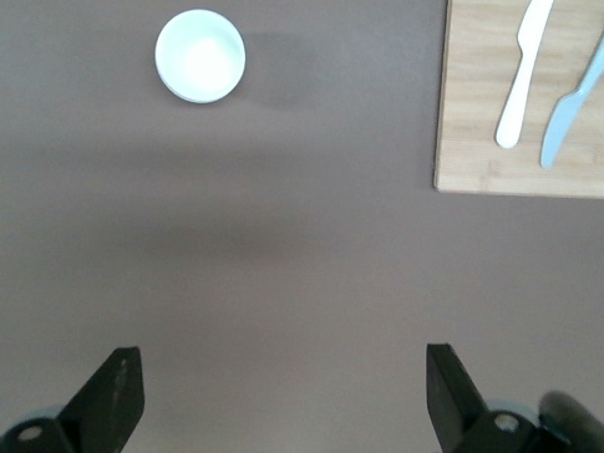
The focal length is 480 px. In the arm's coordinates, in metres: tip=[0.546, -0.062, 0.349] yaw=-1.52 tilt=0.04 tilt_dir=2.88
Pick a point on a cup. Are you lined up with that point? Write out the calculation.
Cup: at (201, 55)
Where the gripper would land: (305, 183)
Error right in the image ≈ -0.092 m
Error up in the image ≈ 0.128 m
Image right, in the arm's axes = (cos(yaw), sin(yaw)) = (cos(-1.52), sin(-1.52)) = (0.051, -0.999)
Image up, in the arm's axes = (-sin(yaw), cos(yaw)) = (0.999, 0.051)
Move = error right · image right + error up · image up = -0.092 · (0.051, -0.999) + 0.128 · (0.999, 0.051) = (0.123, 0.098) m
New position = tip + move = (0.546, -0.062) + (0.123, 0.098) = (0.669, 0.036) m
Length of the move = √(0.123² + 0.098²) = 0.157 m
Lined up (within 0.02 m)? 0.157 ≥ 0.02, so no
